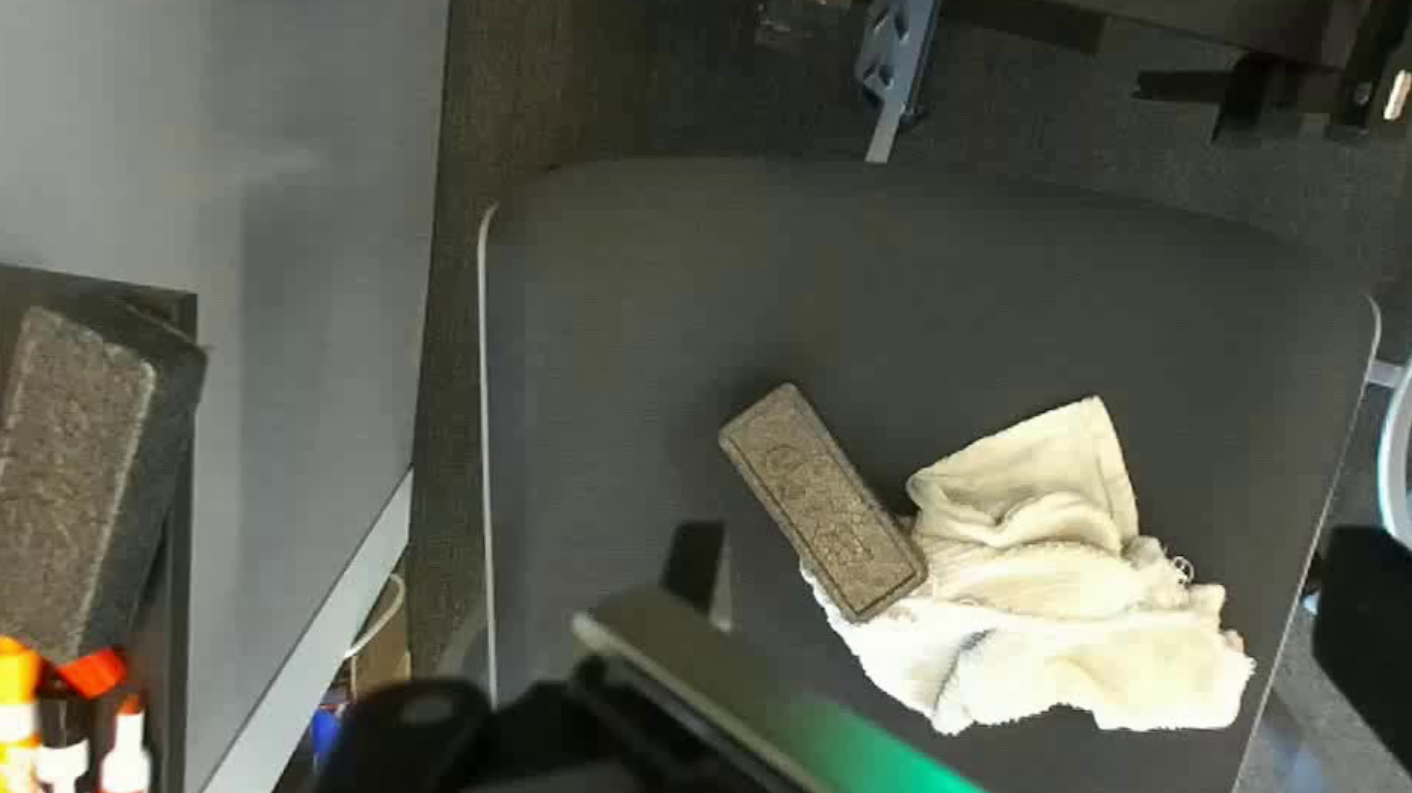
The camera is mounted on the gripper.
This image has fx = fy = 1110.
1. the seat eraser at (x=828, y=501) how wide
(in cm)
About 5.2 cm, judging by the image.
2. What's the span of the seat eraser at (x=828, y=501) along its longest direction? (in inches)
About 5.2 in.
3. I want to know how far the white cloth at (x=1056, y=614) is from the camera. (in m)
It's 0.625 m away.
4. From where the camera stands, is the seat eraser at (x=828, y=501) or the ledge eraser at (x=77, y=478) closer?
The nearer one is the ledge eraser.
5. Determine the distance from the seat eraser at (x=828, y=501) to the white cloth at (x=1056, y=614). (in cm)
Close to 14.9 cm.
